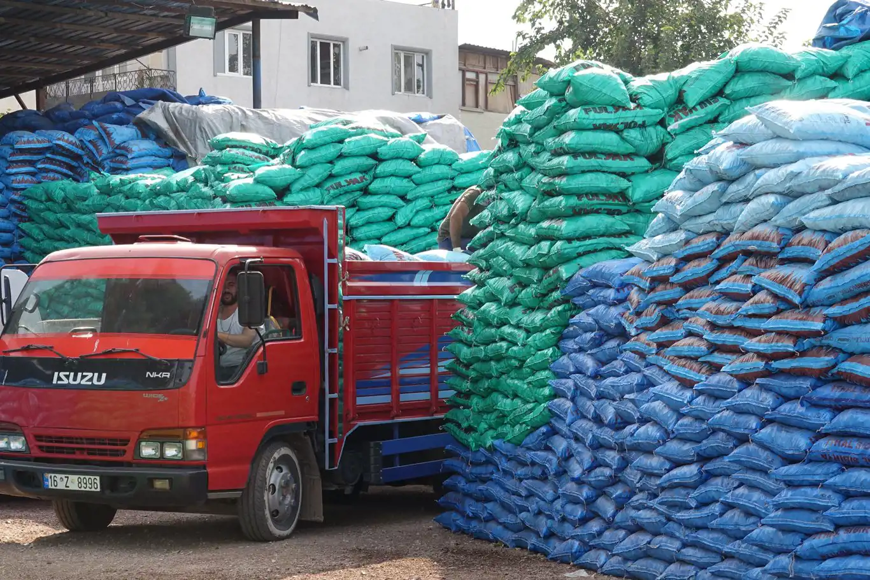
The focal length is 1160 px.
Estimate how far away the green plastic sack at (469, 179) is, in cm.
1293.8
